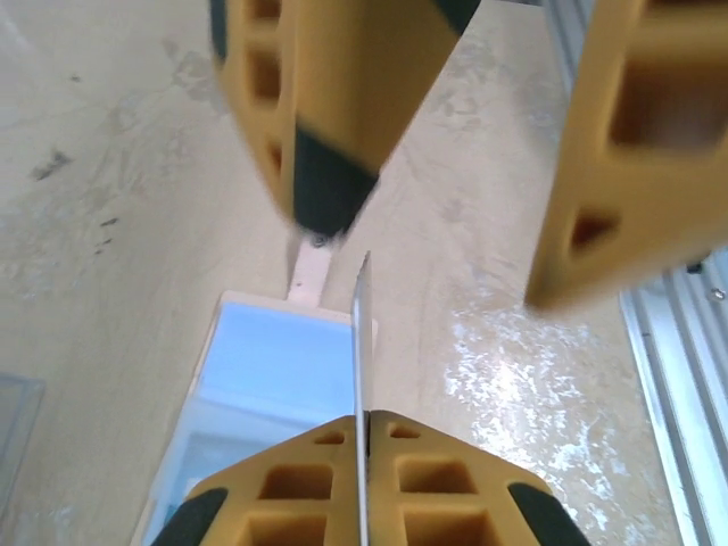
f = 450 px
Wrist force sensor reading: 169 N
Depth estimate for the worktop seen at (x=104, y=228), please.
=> It's roughly 31.2 cm from the lens.
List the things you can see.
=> I can see yellow-orange gripper fingers, a thin upright sheet, a pale-blue object with a pinkish rim, a worn beige surface, metal rails and the edge of a clear object at the left.
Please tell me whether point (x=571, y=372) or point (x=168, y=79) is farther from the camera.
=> Point (x=168, y=79) is further away.
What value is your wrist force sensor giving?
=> My wrist force sensor reads 169 N.
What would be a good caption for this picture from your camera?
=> Gripper fingers with a thin sheet over a scuffed beige tabletop.
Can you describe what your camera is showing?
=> Yellow-orange gripper fingers with dark pads hold a thin, flat piece upright above a scuffed beige surface, with a pale-blue, flat object with a pinkish rim and tab lying below and metal rails along the right side.
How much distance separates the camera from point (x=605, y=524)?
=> Looks like 25.1 cm.
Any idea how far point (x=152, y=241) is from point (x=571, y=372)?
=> The distance is about 30.1 cm.
